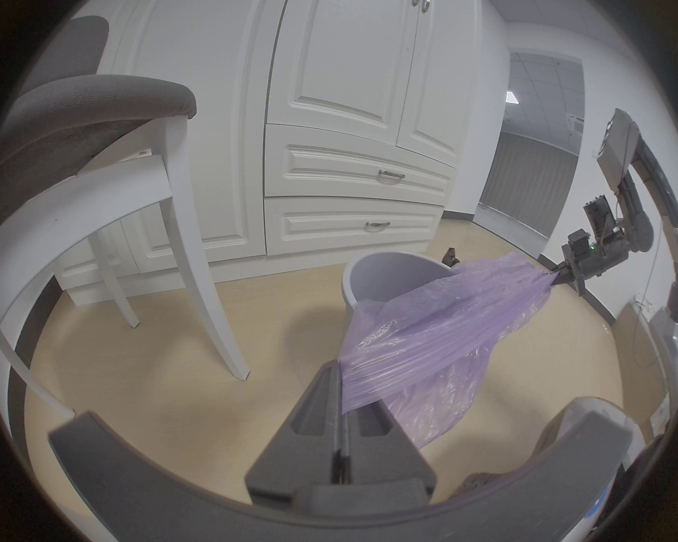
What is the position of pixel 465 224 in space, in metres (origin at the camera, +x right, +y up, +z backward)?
(1.416, 0.527, -1.762)

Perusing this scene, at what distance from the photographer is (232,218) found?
43.8 centimetres

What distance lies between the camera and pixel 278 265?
59.8cm

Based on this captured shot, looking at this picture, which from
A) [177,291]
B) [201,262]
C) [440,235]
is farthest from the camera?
[440,235]

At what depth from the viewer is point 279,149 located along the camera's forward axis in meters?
0.387

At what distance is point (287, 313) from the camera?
479mm

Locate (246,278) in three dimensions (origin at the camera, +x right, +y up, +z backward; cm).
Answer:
(-30.8, -2.4, -57.2)

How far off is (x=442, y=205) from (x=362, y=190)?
47.4 cm

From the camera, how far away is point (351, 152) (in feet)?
1.531

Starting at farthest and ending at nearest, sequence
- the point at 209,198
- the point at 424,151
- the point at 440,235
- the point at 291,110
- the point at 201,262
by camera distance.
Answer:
1. the point at 440,235
2. the point at 424,151
3. the point at 209,198
4. the point at 291,110
5. the point at 201,262

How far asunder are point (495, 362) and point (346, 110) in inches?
32.29

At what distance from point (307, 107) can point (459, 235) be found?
1.481 metres

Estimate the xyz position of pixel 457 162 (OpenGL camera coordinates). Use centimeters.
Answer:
(52.8, 48.7, -65.1)

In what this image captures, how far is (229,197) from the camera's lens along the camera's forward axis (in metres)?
0.405

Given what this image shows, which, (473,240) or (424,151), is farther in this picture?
(473,240)

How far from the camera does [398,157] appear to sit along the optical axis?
0.531 meters

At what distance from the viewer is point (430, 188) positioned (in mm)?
666

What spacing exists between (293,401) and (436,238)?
1.240m

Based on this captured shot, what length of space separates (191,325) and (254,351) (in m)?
0.194

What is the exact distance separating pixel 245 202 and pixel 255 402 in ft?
1.515

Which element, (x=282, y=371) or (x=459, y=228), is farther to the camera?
(x=459, y=228)

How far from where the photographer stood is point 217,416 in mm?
239

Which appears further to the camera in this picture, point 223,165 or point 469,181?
point 469,181
